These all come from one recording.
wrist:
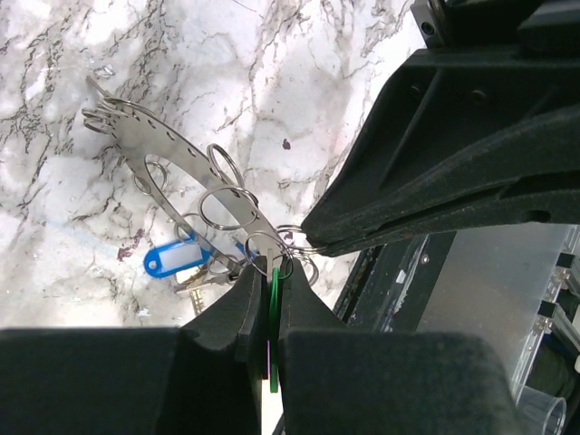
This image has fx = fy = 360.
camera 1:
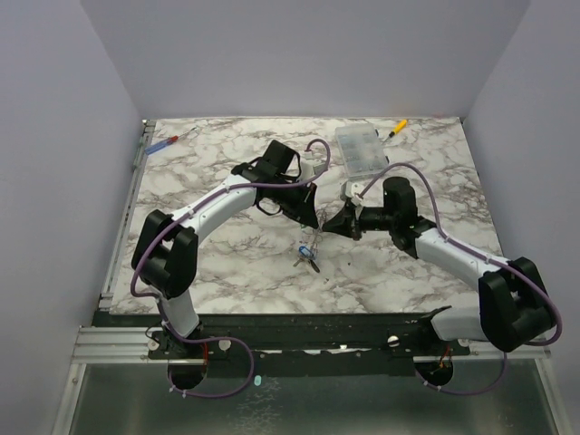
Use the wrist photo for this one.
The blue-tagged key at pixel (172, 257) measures 2.3cm across.
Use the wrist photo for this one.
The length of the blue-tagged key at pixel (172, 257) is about 4.3cm.
